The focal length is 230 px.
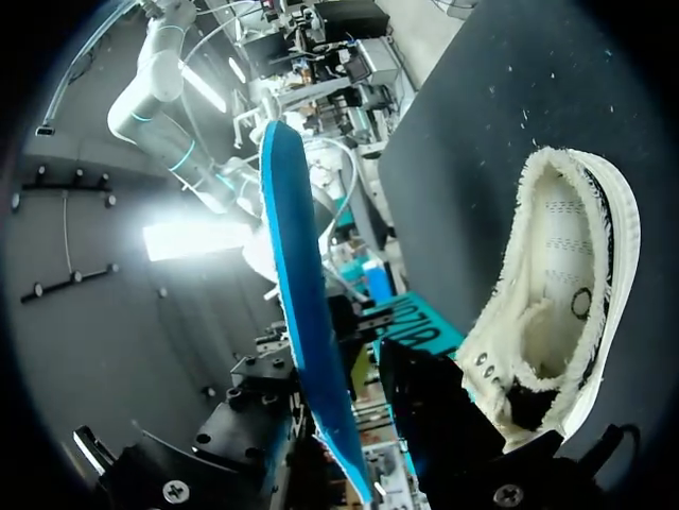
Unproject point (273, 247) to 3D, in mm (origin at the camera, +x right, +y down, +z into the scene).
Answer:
(-20, -4, 60)

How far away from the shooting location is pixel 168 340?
6.190 feet

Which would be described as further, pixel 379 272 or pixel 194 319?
pixel 194 319

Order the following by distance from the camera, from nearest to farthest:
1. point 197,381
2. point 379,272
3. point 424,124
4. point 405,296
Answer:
1. point 424,124
2. point 405,296
3. point 379,272
4. point 197,381

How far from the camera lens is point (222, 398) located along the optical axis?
2408 millimetres

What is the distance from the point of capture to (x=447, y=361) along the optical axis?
0.273 ft

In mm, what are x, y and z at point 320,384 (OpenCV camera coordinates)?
(-9, 43, 70)

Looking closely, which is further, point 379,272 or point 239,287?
point 239,287

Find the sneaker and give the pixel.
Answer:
(562, 276)

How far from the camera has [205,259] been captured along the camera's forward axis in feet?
9.682

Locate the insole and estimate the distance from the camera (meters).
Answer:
(302, 308), 0.066 meters

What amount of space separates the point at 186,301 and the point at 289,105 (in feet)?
8.564

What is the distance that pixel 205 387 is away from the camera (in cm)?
220.2

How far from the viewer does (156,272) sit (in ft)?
6.368

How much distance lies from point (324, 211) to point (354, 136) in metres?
3.085

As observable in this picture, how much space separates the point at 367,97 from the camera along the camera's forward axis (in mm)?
1720

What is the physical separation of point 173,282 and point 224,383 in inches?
63.86

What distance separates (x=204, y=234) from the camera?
2163mm

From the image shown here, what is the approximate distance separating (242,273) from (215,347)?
1649 mm
